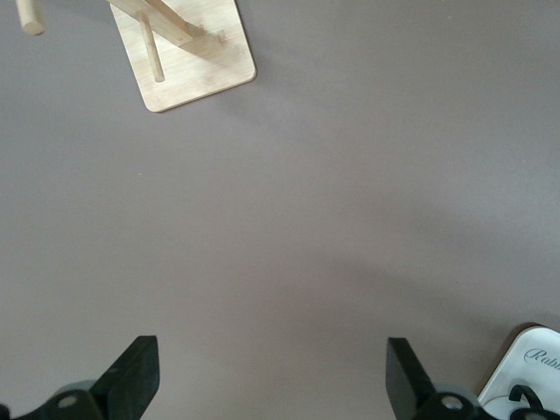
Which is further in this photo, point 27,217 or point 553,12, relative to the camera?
point 27,217

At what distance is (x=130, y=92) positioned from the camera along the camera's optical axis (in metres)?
0.553

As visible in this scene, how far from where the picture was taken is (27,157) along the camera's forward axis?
1.922 feet

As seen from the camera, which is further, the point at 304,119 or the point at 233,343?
the point at 233,343

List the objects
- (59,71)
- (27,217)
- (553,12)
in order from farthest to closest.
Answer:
(27,217), (59,71), (553,12)

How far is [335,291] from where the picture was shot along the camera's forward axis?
0.567 m

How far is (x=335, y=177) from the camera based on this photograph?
21.23 inches

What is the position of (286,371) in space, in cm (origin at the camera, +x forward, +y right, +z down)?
(59.7, 1.1, 25.1)

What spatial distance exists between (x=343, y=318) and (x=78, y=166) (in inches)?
17.82

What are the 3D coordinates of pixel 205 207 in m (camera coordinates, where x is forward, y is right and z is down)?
(0.568, -0.108, -0.004)

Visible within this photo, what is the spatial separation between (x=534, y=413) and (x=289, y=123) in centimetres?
47.4

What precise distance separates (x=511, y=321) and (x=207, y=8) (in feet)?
2.006

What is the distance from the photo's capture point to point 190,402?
2.052ft

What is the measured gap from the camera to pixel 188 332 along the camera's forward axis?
1.984 feet

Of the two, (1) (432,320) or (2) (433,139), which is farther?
(1) (432,320)

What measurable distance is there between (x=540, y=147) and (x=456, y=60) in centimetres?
16.2

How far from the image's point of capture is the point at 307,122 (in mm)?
531

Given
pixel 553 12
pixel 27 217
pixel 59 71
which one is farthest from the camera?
pixel 27 217

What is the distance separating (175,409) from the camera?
2.068ft

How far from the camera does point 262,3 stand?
0.512m

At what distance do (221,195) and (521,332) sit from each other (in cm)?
47.8

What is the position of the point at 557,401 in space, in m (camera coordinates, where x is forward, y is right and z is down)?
(0.554, 0.415, 0.287)

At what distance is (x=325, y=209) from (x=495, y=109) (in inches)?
10.32
